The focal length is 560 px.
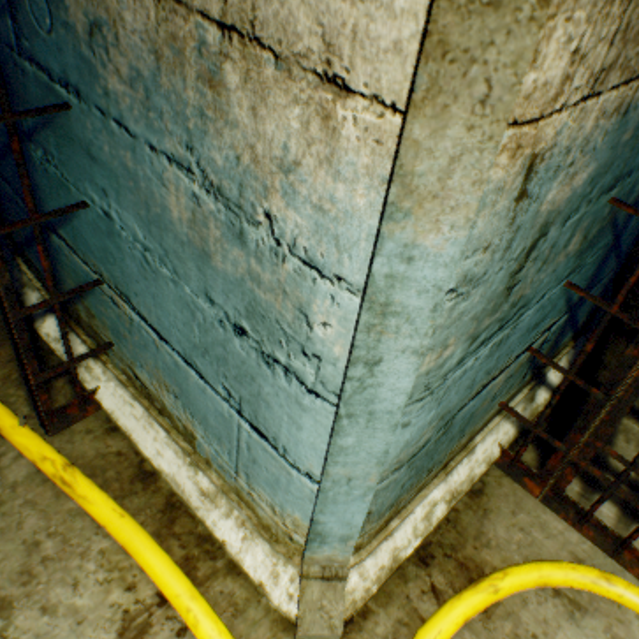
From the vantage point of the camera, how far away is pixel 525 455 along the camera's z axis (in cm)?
236

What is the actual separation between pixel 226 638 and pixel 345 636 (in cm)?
38

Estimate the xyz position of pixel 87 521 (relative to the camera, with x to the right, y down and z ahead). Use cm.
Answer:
(-79, 69, 195)

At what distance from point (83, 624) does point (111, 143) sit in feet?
4.59

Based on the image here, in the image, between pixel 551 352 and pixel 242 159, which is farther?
pixel 551 352

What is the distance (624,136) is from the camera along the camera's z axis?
127cm

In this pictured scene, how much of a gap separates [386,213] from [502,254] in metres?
0.35

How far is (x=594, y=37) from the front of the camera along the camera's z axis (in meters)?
0.83

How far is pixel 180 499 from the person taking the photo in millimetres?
2043

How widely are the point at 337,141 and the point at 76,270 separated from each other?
1.49 metres

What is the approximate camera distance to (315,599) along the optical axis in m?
1.73

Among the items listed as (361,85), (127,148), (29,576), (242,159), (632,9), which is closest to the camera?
(361,85)

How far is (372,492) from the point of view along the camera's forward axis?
4.73 feet

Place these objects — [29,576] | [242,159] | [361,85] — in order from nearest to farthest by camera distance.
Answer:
[361,85]
[242,159]
[29,576]

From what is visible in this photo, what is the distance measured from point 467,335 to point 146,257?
0.90 m

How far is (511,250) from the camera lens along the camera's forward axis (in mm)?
1134

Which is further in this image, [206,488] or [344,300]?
[206,488]

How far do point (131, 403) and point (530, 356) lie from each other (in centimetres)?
152

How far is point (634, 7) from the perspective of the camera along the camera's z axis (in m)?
0.88

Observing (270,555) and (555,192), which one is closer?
(555,192)

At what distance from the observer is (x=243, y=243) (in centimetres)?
120

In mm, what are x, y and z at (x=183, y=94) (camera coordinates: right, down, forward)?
(-266, -447, 1129)

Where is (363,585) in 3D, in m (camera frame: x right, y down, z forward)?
(0.15, 0.86, 1.81)
